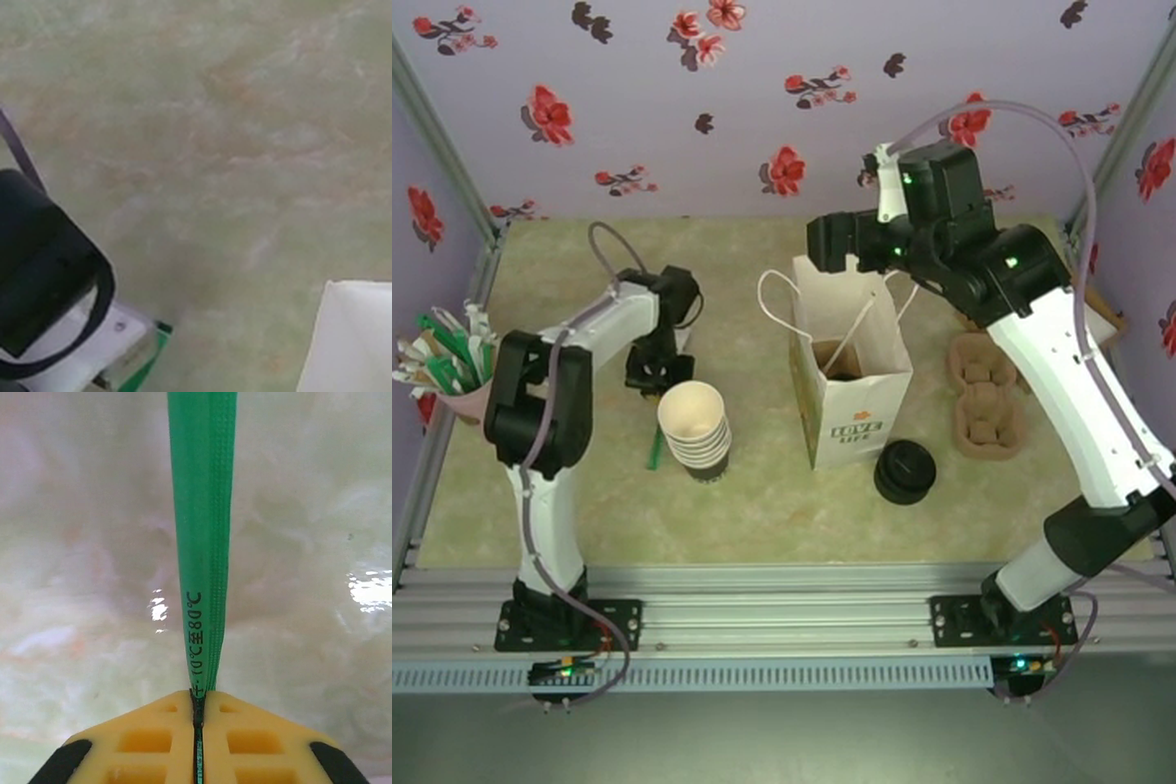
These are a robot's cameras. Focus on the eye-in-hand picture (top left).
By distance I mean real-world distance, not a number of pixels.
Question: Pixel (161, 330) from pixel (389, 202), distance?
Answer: 18.2 centimeters

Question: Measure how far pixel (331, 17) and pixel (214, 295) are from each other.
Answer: 25.7 centimeters

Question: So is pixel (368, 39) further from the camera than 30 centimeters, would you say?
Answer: yes

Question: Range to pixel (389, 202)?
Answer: 54.7 centimeters

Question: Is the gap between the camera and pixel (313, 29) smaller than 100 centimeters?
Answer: yes

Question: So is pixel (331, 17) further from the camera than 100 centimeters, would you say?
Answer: no

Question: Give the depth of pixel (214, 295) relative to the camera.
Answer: 56.8 centimeters

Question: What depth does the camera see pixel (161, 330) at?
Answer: 56.8 centimeters

